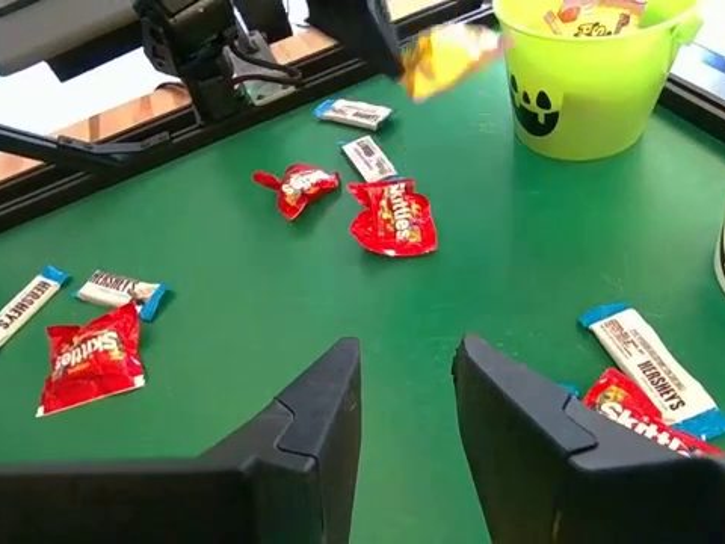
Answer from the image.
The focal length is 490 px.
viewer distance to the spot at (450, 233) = 39.4 centimeters
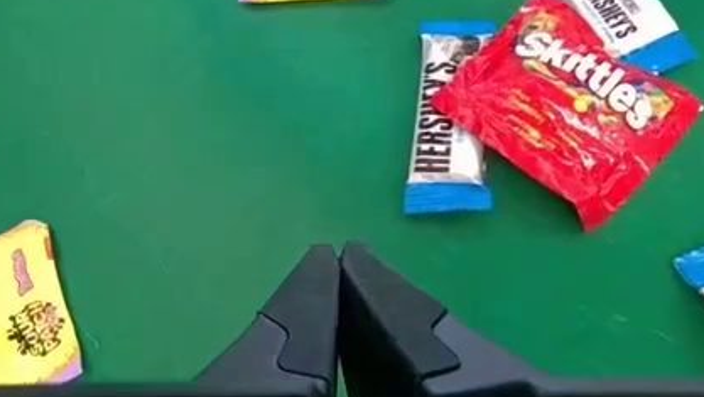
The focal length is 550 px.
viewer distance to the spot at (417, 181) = 22.8 centimeters
